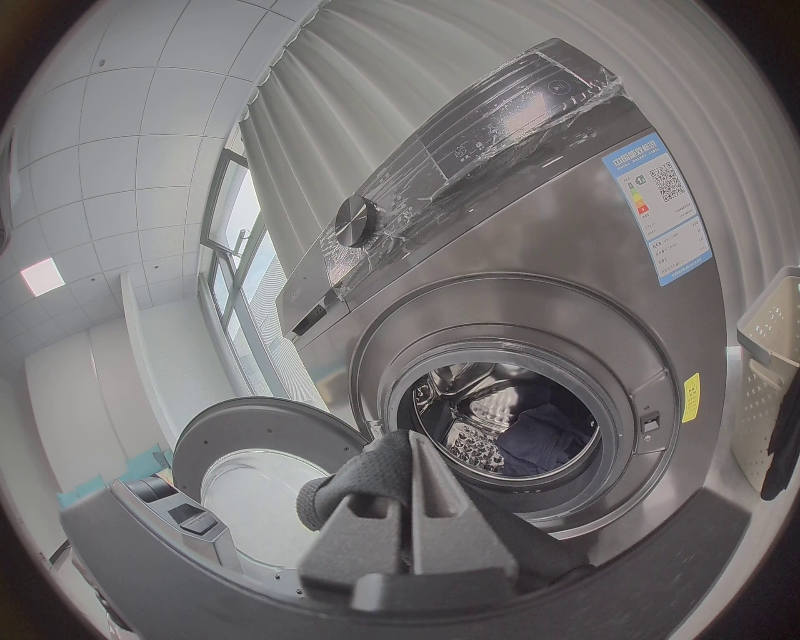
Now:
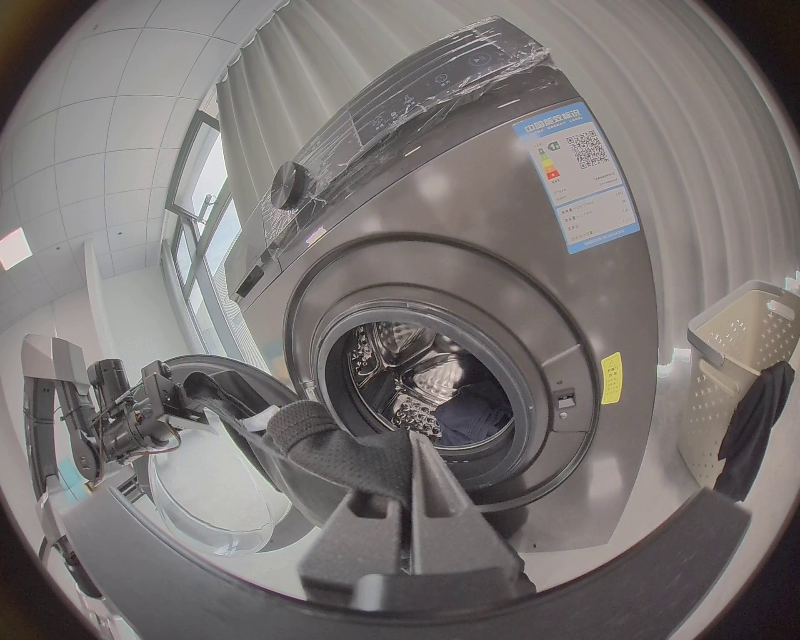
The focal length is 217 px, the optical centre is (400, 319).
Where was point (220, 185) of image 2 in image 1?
[253, 220]
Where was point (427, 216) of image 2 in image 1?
[525, 253]
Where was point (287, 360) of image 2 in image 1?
[351, 399]
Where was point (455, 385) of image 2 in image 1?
[513, 410]
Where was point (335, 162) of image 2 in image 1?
[413, 196]
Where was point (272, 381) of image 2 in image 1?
[332, 420]
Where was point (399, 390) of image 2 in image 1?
[454, 419]
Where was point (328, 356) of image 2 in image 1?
[402, 396]
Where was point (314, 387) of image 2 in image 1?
[381, 425]
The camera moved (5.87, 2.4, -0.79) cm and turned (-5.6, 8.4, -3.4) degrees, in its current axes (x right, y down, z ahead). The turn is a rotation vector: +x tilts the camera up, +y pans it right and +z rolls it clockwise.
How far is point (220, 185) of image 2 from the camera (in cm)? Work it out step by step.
Match in image 1: (253, 220)
Lens distortion: too large to triangulate
Estimated depth ≈ 139.7 cm
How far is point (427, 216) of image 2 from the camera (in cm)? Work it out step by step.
Match in image 1: (525, 253)
Lens distortion: too large to triangulate
Estimated depth ≈ 17.2 cm
